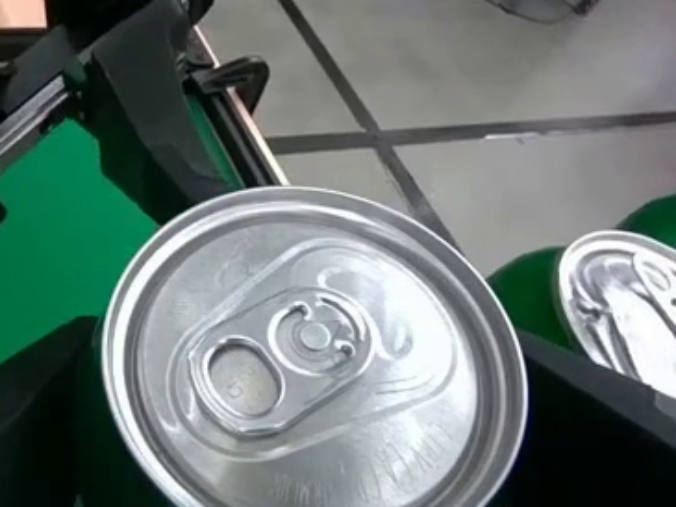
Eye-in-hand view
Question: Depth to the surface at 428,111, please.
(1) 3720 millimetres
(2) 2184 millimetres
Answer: (2)

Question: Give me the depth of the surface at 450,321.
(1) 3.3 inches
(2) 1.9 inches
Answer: (1)

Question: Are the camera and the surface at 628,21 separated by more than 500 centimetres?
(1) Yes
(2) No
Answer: (2)

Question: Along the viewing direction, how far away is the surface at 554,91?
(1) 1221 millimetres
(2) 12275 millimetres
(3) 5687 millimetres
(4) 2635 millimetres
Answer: (4)

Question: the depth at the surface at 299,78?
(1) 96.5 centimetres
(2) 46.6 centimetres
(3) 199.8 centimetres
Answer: (3)

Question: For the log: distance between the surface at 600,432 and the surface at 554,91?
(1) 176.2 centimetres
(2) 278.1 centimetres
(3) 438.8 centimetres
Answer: (2)

